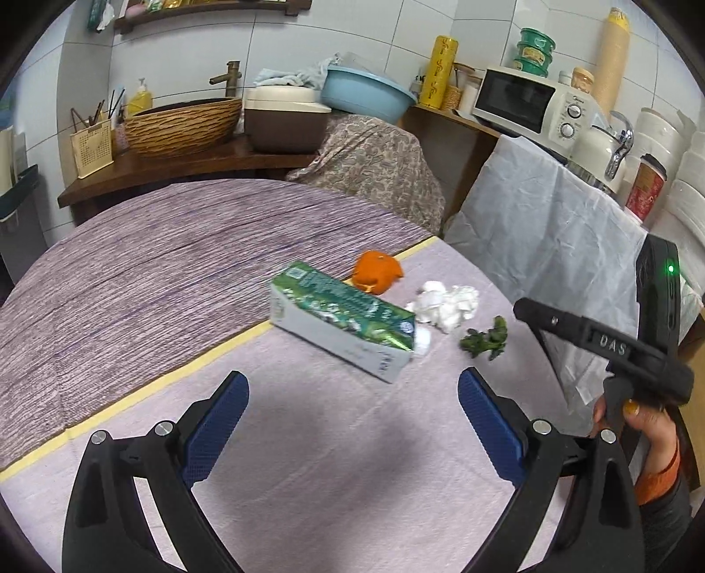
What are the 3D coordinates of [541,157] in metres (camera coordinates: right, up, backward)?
(0.506, 0.370, -0.526)

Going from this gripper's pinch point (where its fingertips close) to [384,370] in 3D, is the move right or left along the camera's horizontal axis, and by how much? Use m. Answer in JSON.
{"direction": "right", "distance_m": 0.024}

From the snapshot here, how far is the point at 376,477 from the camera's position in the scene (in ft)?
0.519

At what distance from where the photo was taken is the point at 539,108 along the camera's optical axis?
1.744 ft

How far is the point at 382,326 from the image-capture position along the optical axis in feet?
0.637

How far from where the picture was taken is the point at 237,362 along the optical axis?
0.201 m

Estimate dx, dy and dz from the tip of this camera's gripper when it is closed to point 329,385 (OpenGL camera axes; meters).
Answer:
(-0.019, -0.037, -0.075)

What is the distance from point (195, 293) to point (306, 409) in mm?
160

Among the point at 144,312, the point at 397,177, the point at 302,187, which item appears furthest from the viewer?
the point at 397,177

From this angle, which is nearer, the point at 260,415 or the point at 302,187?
the point at 260,415

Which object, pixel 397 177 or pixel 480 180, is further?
pixel 397 177

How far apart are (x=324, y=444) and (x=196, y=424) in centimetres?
12.3

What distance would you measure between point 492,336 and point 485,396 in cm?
21.2

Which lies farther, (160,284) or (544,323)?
(160,284)

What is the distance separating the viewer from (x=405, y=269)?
0.339 metres

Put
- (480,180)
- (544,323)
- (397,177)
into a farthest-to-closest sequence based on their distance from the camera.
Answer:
(397,177)
(480,180)
(544,323)

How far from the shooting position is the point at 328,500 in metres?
0.140

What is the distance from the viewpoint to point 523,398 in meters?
0.227

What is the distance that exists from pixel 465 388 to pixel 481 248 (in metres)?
0.734

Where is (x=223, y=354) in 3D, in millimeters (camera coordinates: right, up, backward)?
(-108, -49, -203)

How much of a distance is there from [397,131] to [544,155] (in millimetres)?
444

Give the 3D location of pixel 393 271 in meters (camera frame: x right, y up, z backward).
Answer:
(0.044, 0.026, -0.295)

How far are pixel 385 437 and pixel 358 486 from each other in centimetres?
4.4

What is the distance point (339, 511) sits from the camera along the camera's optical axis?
0.135 meters

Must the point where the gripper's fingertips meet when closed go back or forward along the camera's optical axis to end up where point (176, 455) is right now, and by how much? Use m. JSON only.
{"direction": "back", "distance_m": 0.074}

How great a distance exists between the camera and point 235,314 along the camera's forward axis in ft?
0.766

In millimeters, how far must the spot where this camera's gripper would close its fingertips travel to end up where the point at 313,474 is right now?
92
